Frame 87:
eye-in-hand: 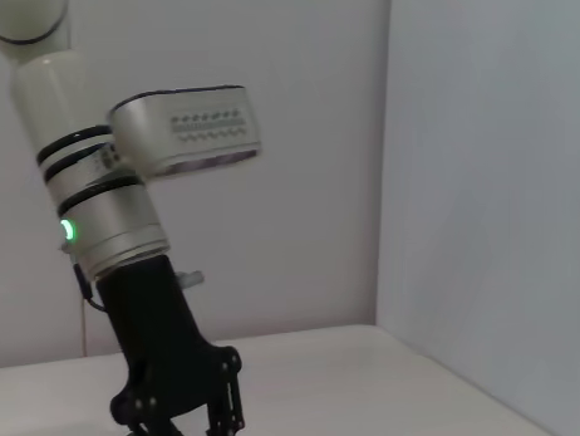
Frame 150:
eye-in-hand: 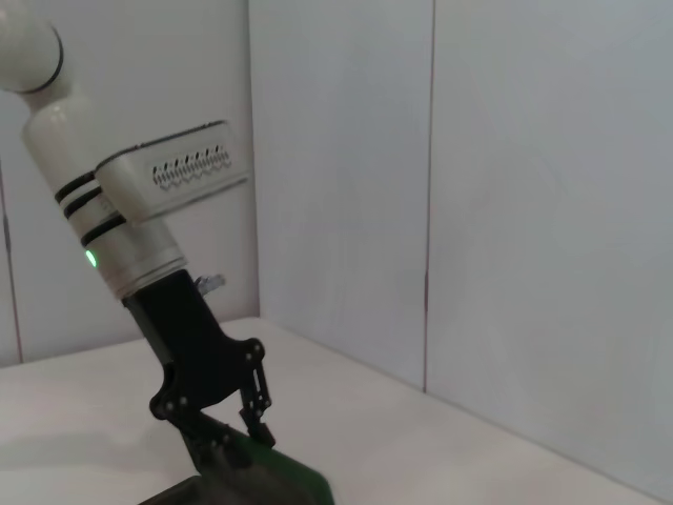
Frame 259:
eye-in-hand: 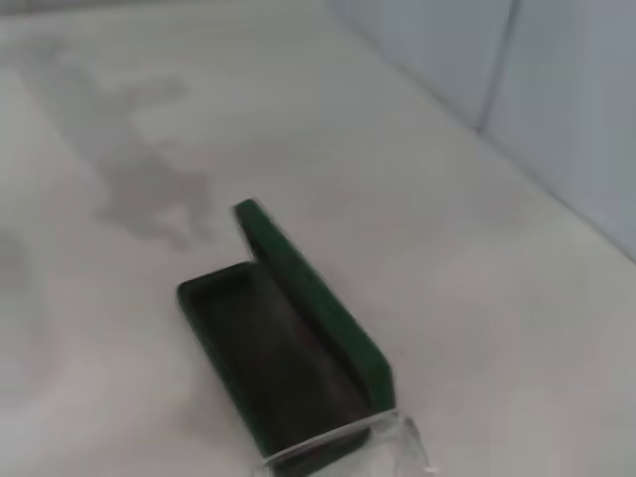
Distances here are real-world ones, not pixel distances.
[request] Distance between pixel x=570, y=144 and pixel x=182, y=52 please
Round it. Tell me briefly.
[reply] I'd say 18 inches.
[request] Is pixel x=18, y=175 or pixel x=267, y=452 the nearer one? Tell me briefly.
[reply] Pixel x=267, y=452 is the nearer one.
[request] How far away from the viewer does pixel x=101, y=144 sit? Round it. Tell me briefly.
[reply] 22 inches.
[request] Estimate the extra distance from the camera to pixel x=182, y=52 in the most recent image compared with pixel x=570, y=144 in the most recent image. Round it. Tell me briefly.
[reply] My estimate is 7 inches.
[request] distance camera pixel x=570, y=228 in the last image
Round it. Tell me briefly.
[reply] I'd say 22 inches.
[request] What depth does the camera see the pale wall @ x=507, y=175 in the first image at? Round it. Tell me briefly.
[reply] About 29 inches from the camera.
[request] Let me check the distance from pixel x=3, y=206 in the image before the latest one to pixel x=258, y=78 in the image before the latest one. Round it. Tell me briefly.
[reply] About 16 inches, straight-line.
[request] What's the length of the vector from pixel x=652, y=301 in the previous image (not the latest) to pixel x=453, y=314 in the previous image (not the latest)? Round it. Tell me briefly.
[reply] The distance is about 9 inches.
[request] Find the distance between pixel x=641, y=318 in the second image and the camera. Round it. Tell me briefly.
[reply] I'd say 22 inches.
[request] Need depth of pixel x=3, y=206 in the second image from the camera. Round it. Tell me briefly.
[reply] Depth: 34 inches.
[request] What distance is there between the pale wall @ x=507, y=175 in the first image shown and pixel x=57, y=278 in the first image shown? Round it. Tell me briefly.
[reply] My estimate is 20 inches.
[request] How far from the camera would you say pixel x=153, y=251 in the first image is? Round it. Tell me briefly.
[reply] Maybe 17 inches.
